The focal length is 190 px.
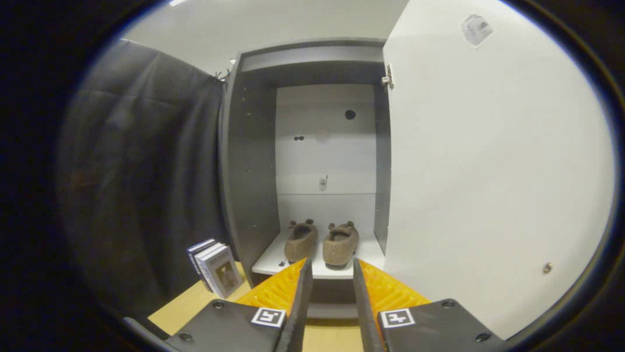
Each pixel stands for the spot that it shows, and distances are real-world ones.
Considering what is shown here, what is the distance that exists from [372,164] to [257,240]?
17.43 inches

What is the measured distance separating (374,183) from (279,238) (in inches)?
14.90

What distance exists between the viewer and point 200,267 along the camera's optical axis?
0.56 meters

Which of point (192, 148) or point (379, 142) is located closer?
point (379, 142)

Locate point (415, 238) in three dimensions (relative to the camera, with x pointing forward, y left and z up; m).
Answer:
(0.231, -0.145, -0.102)

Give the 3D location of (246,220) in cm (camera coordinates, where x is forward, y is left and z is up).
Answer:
(43.7, 16.4, -12.1)

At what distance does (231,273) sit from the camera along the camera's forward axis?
66.1cm

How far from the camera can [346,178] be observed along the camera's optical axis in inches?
24.51

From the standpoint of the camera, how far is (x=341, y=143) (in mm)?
619

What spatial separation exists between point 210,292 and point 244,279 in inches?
7.76

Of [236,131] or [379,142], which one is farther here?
[379,142]

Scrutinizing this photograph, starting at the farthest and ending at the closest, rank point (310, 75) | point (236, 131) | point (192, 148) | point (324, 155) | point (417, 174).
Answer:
1. point (192, 148)
2. point (324, 155)
3. point (310, 75)
4. point (236, 131)
5. point (417, 174)

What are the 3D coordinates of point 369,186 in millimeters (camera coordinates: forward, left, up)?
(611, -188, -38)

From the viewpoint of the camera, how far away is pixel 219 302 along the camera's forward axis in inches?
2.60

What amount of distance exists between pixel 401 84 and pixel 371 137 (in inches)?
13.47

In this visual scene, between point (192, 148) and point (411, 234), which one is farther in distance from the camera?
point (192, 148)

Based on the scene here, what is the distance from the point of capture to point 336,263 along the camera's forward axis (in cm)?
39.1

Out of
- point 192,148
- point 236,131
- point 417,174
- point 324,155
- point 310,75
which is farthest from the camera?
point 192,148

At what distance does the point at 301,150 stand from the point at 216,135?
0.65 m

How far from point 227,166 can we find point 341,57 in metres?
0.39

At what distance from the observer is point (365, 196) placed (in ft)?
2.02

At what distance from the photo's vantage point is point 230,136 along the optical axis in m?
0.38

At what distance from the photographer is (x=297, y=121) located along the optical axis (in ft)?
2.08
